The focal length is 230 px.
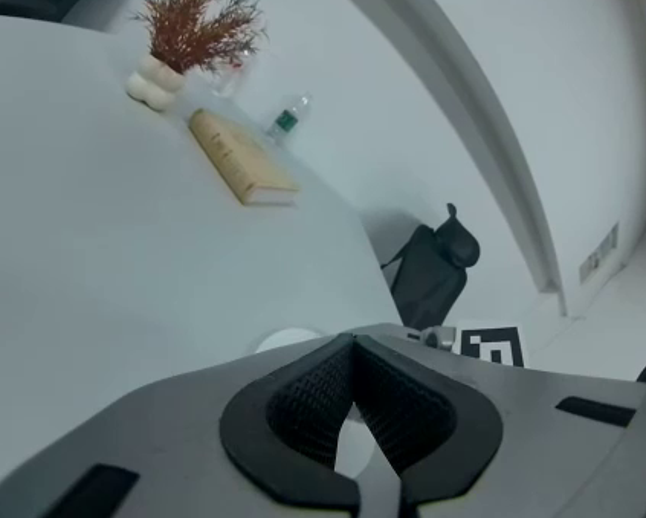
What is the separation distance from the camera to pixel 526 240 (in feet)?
3.890

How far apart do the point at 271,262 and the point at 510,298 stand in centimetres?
198.5

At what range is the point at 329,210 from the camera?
698 mm

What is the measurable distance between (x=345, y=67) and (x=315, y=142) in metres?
0.302

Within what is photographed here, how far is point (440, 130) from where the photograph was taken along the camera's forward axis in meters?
0.790

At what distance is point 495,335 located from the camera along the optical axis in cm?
17.0

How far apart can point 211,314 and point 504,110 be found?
3.515 feet

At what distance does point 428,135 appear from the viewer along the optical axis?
2.627 feet

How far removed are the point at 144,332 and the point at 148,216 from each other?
12.5 cm

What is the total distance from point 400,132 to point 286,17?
610 mm

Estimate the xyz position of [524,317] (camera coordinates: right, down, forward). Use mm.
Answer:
(1880, 623, 1728)

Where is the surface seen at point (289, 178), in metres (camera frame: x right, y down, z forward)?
(-0.074, -0.171, 0.471)

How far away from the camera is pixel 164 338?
0.160 metres

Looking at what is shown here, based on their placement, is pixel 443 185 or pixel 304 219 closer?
pixel 304 219

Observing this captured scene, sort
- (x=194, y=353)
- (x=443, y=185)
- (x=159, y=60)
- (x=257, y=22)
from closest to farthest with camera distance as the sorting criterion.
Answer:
(x=194, y=353) → (x=159, y=60) → (x=257, y=22) → (x=443, y=185)

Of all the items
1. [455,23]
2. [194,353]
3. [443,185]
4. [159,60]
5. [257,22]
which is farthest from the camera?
[443,185]

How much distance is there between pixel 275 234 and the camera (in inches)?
15.00

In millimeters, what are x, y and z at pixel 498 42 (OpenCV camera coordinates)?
(612, -749, 453)

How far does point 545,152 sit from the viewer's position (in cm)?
69.8

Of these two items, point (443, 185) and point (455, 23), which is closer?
point (455, 23)

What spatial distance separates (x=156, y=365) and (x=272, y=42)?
92.9 cm

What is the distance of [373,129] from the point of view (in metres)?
0.785

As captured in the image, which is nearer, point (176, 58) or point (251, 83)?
point (176, 58)
